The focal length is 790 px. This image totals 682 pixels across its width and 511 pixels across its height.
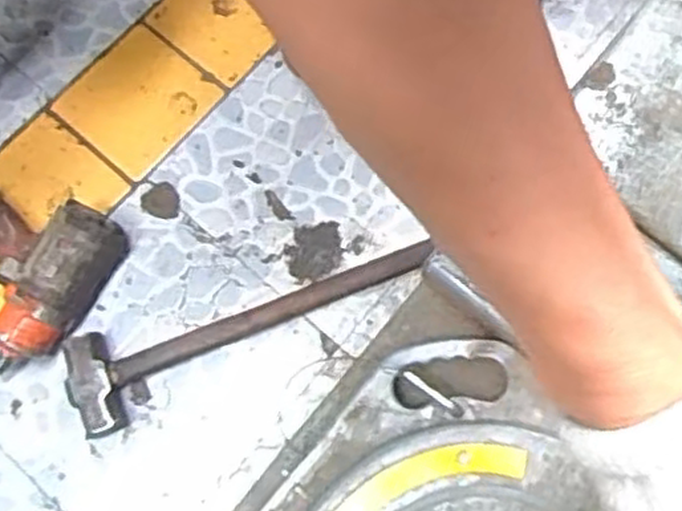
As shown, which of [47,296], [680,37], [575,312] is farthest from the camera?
[47,296]

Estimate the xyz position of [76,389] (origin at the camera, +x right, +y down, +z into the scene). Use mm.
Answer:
(-264, 131, 842)

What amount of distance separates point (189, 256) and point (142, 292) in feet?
0.203

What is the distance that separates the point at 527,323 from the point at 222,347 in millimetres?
670

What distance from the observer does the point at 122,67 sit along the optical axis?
0.960 meters

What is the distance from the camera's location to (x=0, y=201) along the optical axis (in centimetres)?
90.0

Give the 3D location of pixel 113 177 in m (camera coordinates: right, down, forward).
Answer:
(-0.260, -0.092, 0.926)

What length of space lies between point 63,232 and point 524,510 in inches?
20.73

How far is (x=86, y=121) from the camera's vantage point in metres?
0.944

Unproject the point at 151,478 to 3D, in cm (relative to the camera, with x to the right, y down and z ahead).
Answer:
(-18.9, 22.2, 85.5)

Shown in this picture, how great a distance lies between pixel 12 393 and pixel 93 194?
223mm

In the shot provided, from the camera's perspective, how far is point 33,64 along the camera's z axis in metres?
0.955

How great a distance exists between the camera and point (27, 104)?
0.948 m

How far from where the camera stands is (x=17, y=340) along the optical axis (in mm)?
824

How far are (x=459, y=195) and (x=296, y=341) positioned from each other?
663 millimetres

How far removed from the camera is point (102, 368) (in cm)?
84.1

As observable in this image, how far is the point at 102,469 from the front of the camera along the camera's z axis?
2.816 ft

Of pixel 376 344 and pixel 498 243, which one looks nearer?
pixel 498 243

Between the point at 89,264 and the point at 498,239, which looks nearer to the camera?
the point at 498,239

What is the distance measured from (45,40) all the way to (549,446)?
739 millimetres

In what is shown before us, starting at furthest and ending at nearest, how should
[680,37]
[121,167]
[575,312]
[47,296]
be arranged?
[121,167] > [47,296] > [680,37] > [575,312]

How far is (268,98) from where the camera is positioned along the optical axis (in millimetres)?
944

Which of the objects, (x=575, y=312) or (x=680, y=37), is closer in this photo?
(x=575, y=312)
